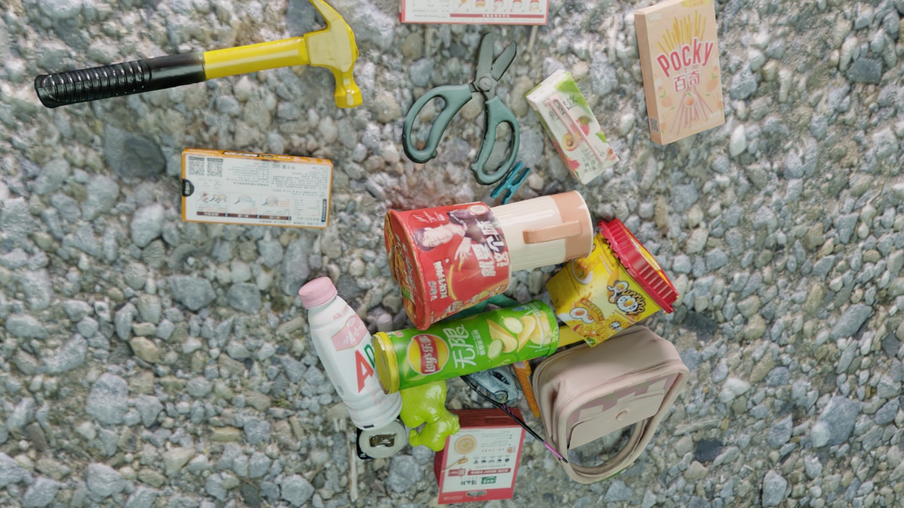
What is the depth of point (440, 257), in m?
0.670
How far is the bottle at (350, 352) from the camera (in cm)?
77.9
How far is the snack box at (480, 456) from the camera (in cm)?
89.9
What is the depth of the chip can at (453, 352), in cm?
76.8
